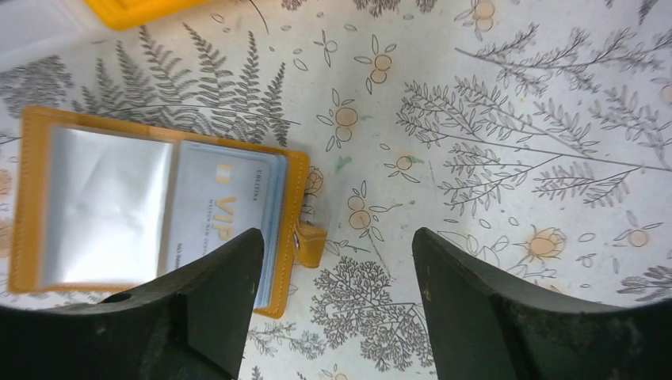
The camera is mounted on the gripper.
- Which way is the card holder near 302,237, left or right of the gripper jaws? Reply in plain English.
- Relative to the end effector, the card holder near 302,237 falls on the left.
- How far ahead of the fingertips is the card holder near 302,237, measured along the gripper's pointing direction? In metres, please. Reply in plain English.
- Only counting the approach direction, the card holder near 302,237 is forward of the fingertip plane by 0.024 m.
